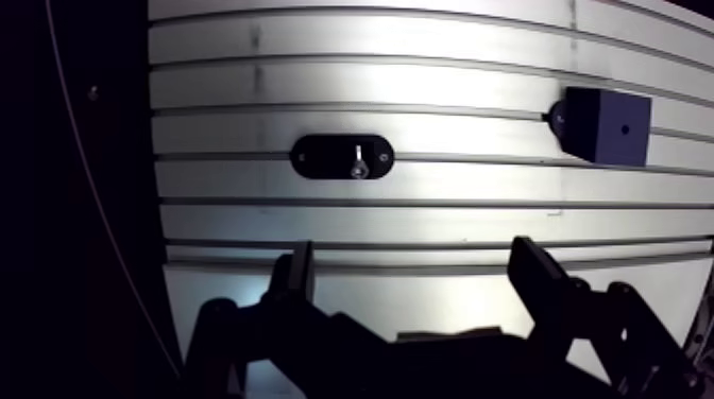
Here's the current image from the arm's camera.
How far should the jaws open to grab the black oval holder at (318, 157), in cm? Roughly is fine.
5 centimeters

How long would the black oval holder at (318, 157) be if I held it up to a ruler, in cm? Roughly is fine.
11 centimeters

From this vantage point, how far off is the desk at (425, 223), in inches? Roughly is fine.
17 inches

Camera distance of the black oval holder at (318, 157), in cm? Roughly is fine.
40 centimeters

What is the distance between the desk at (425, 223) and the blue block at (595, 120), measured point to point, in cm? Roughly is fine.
21 centimeters

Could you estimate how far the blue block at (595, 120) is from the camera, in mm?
337 millimeters

